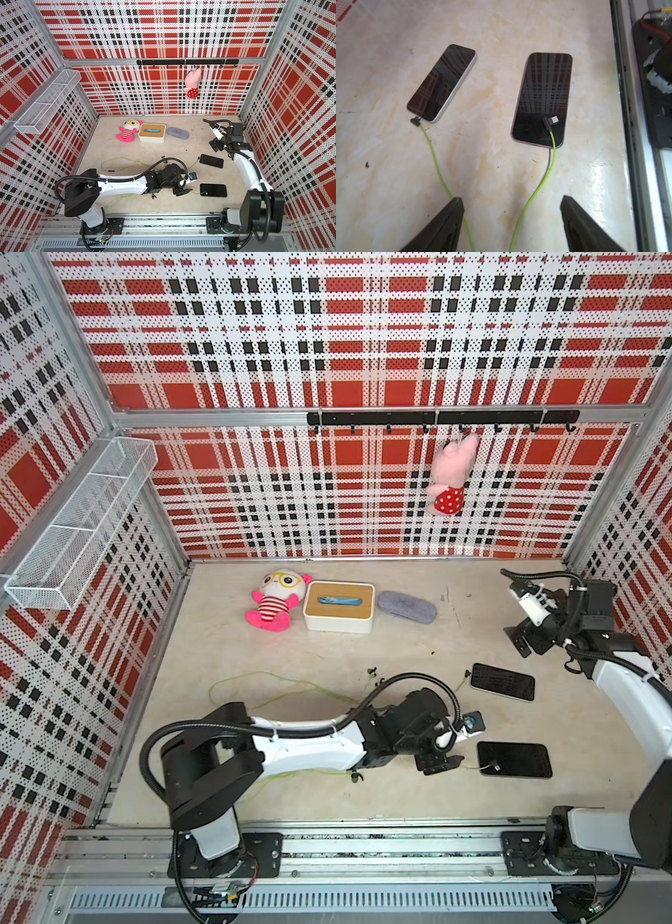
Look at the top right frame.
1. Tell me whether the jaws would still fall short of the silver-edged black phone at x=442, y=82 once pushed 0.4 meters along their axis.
No
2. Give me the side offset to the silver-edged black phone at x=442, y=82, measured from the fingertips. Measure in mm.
My estimate is 123 millimeters to the left.
